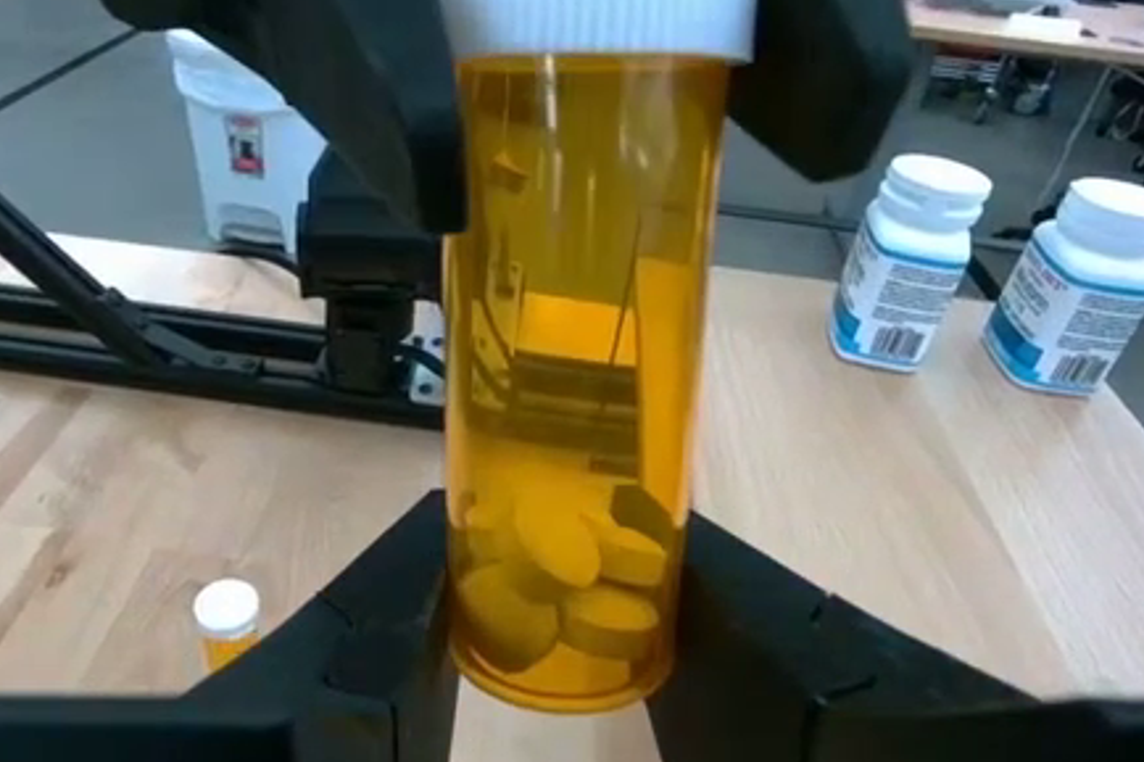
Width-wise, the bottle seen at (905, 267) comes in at 43 mm.
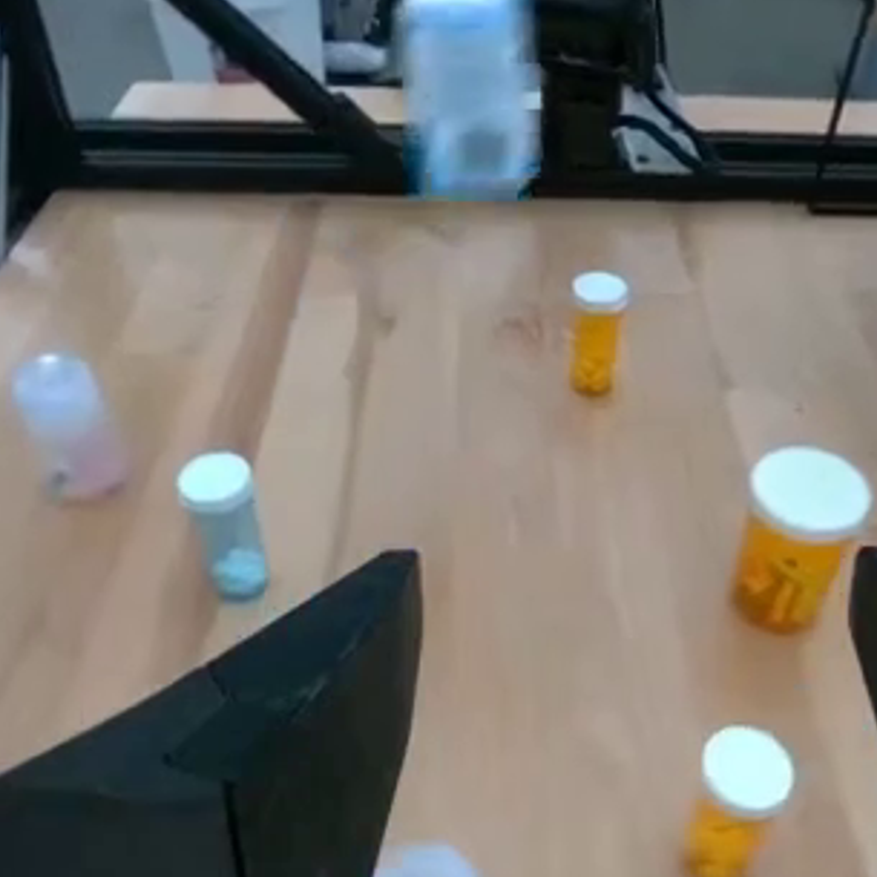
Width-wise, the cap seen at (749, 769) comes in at 26 mm.
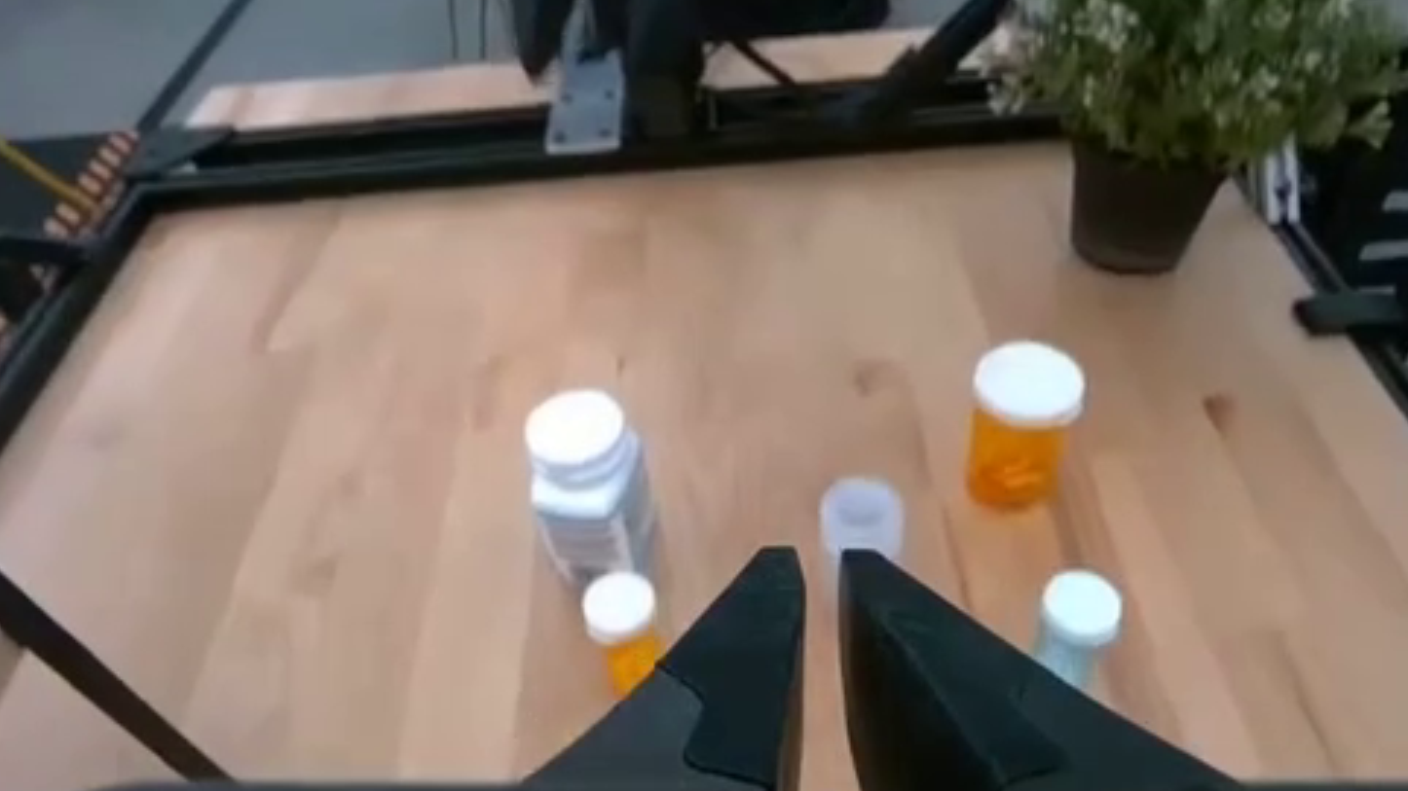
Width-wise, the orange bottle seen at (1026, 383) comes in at 38 mm.
